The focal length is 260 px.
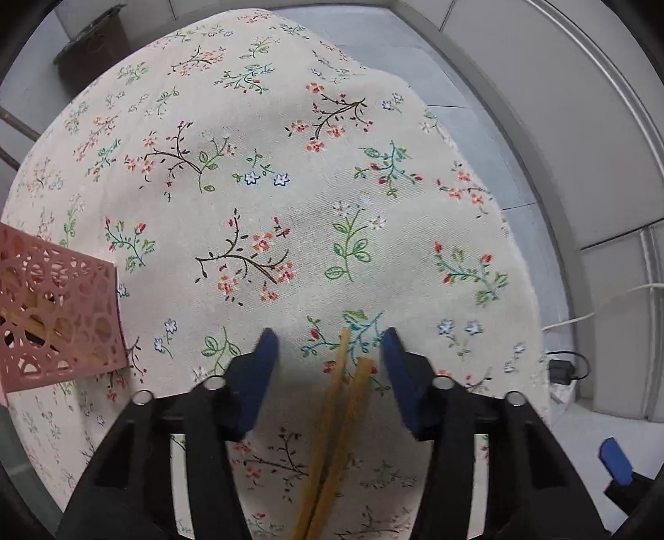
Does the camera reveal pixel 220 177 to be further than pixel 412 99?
No

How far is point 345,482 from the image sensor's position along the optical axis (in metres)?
0.113

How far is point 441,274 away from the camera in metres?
0.136

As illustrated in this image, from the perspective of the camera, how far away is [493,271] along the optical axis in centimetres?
13.6

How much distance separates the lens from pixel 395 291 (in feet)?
0.439

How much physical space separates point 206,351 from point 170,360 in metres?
0.026

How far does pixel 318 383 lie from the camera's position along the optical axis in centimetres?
12.3

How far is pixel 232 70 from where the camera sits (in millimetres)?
147

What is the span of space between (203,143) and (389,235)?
13.1cm

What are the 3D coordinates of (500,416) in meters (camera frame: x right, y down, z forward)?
(0.056, 0.048, 0.061)

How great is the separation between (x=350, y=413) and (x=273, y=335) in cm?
5.8

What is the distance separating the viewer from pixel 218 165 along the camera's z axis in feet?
0.450

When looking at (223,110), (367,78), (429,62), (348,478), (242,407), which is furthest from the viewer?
(429,62)

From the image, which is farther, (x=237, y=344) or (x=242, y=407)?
(x=237, y=344)

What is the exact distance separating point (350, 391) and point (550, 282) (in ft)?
1.965

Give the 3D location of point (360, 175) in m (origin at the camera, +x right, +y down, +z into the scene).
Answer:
(0.017, -0.057, 0.144)

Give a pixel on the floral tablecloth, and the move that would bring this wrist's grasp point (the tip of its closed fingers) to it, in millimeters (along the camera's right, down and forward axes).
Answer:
(257, 199), offset (-42, -76, 7)

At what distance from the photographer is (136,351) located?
11.8 centimetres
